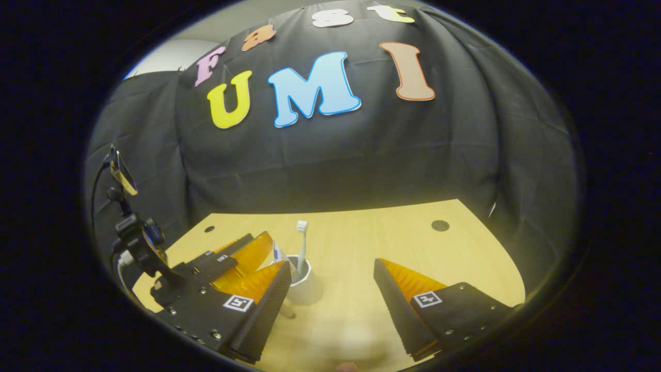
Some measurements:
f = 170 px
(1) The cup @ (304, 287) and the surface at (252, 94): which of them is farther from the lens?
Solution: The surface at (252, 94)
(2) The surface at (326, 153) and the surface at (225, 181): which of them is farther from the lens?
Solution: The surface at (225, 181)
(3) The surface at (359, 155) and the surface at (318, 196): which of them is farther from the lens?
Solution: The surface at (318, 196)
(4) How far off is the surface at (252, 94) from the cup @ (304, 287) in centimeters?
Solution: ~79.0 cm
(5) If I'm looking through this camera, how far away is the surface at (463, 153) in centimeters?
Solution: ~44.2 cm
